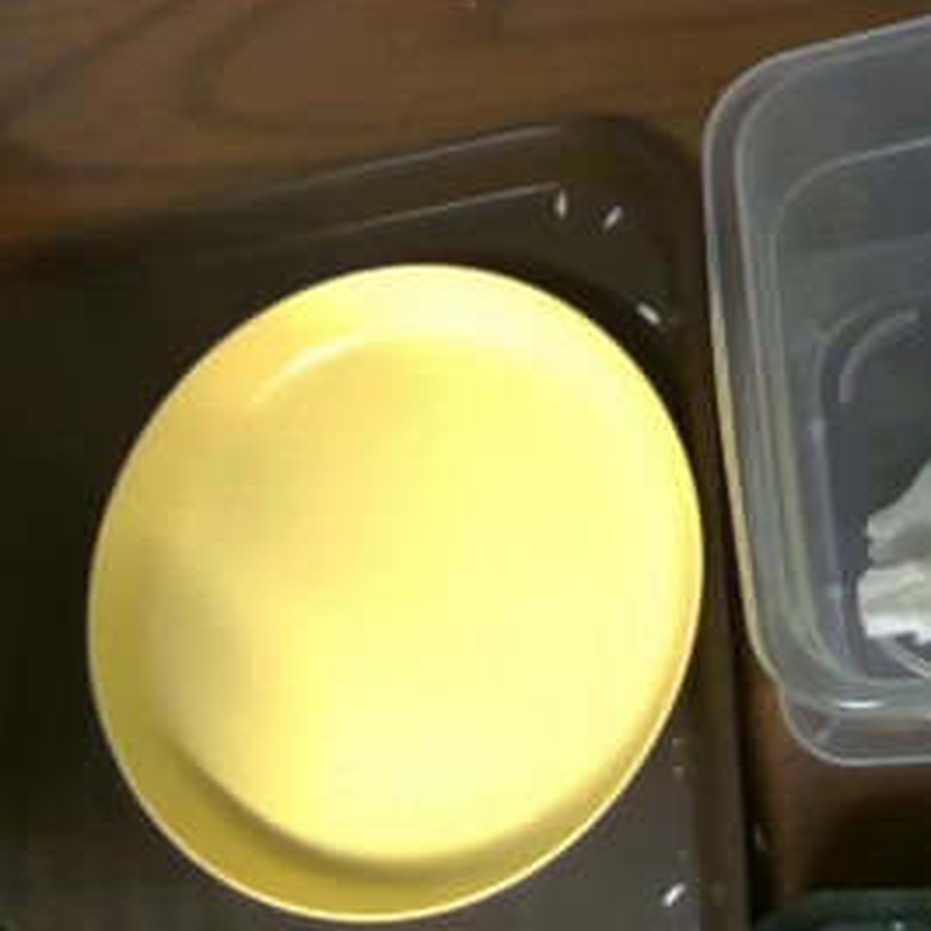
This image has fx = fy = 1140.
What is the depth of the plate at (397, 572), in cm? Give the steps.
Actual size ~ 18.5 cm
Opposite edges: (245, 891), (542, 297)
Size in the image = sqrt((542 - 245)**2 + (891 - 297)**2) = 664 px
Distance = focal length * actual size / size in the image = 1140 * 18.5 / 664 = 31.8 cm
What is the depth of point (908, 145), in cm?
23.4
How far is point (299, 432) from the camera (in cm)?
35.0
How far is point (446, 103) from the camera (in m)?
0.368
